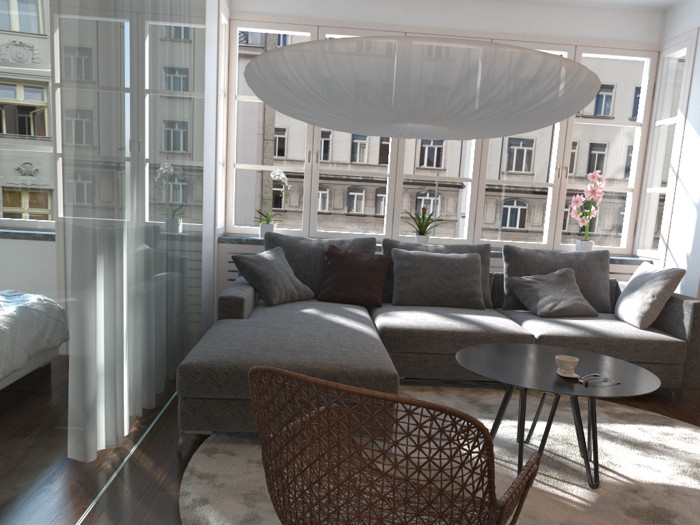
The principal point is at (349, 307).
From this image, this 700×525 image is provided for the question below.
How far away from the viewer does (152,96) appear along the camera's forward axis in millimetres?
2694

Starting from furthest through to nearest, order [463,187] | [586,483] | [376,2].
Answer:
1. [463,187]
2. [376,2]
3. [586,483]

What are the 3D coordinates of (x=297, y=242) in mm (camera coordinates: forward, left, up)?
(4403, 381, 478)

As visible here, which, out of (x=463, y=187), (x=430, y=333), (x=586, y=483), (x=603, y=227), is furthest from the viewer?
(x=463, y=187)

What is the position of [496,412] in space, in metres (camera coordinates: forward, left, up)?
(3.40, -0.83, -0.59)

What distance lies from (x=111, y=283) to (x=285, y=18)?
3278mm

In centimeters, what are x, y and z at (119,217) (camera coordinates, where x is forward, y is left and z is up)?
(232, 88, 35)

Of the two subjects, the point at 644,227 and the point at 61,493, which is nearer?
the point at 61,493

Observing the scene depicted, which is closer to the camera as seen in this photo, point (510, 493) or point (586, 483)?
point (510, 493)

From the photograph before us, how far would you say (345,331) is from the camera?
3.26 m

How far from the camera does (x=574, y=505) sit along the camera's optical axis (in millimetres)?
2353

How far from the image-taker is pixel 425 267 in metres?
4.29

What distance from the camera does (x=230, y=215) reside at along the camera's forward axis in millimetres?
4939

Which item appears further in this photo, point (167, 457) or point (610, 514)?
point (167, 457)

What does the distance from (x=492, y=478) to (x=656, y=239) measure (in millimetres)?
48766

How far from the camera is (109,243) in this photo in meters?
2.22

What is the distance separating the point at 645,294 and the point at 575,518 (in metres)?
2.20

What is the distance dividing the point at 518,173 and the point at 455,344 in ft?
171

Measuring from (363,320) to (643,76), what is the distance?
32.7 m

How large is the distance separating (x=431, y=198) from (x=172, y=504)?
2240 inches

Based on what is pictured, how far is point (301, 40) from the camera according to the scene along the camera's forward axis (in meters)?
58.5

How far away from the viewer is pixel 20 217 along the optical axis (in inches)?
60.9

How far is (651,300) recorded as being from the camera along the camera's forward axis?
12.8 feet
